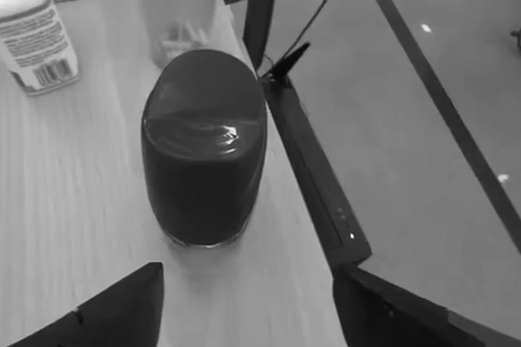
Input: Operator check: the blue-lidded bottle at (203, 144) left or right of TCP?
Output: It's left for the blue-lidded bottle at (203, 144).
